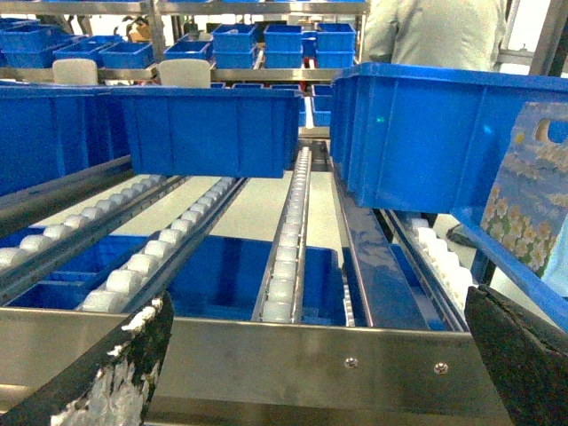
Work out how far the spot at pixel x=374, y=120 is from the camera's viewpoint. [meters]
0.414m.
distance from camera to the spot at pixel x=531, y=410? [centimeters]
7.9cm.
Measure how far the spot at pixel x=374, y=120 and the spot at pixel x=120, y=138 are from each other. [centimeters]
55.9cm.
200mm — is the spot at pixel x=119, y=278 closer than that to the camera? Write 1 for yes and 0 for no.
0
